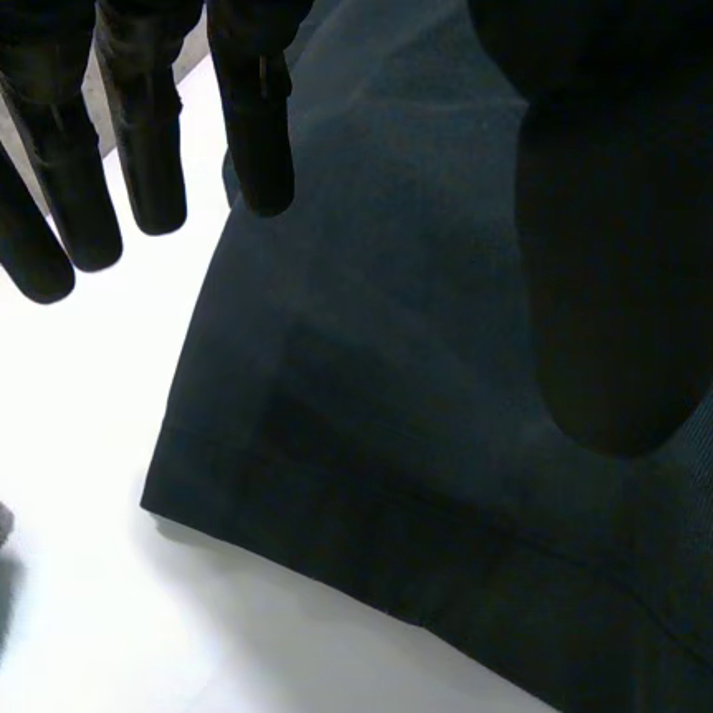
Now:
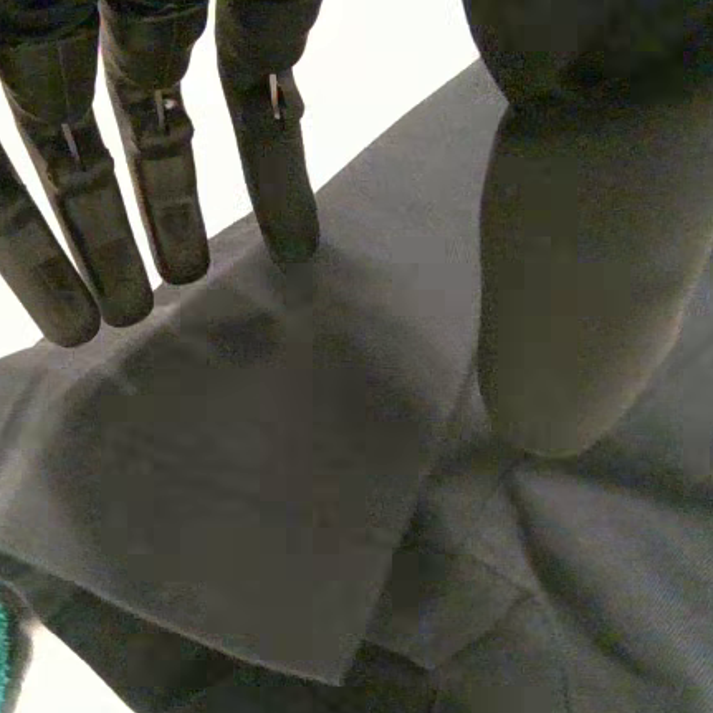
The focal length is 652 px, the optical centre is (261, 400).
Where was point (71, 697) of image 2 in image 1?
[58, 589]
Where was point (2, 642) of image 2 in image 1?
out of view
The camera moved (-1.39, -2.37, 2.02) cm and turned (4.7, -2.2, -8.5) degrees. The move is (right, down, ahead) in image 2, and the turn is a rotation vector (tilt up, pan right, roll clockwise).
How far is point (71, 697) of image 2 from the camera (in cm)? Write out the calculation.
In image 1: (58, 589)
Lens distortion: small
Corrected for the turn = (58, 589) rotated by (-4.7, 2.2, 8.5) degrees = (50, 615)
Parallax in y = 615 − 697 = -82 px
Pixels from centre = 615 − 400 = 215 px
Depth = (focal length × move down − pixels from centre × move ahead) / parallax = (652 × (-2.37) − 215 × 2.02) / (-82) = (-1545.24 − 434.3) / (-82) = -1979.54 / (-82) = 24.1 cm
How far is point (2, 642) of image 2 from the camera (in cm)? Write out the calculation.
In image 1: out of view, so can't triangulate
Depth by eye ≈ 23.7 cm
